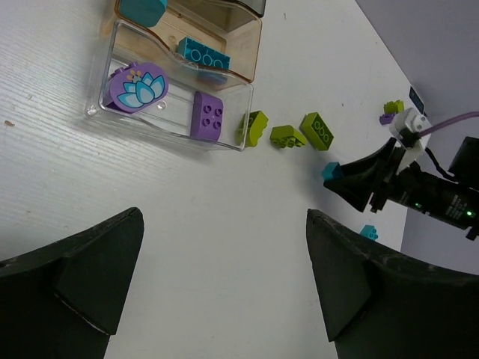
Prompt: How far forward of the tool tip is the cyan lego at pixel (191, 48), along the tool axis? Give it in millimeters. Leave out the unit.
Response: 260

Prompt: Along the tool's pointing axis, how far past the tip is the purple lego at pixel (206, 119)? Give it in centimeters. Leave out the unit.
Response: 20

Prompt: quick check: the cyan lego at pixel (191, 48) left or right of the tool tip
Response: left

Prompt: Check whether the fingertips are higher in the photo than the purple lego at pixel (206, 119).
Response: no

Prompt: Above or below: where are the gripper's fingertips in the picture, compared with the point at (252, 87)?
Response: below

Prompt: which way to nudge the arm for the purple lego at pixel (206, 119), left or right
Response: left

